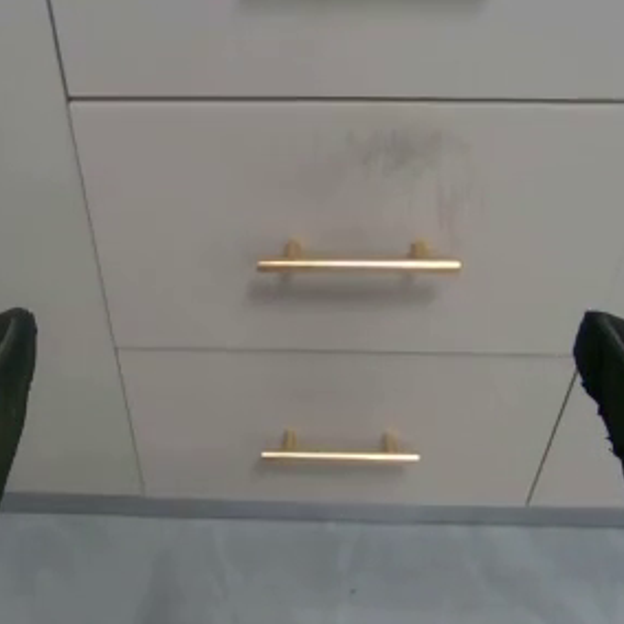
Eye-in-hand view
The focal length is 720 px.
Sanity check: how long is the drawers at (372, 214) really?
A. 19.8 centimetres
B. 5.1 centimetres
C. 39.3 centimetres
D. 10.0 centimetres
C.
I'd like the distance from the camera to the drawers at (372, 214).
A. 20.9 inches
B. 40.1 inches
A.
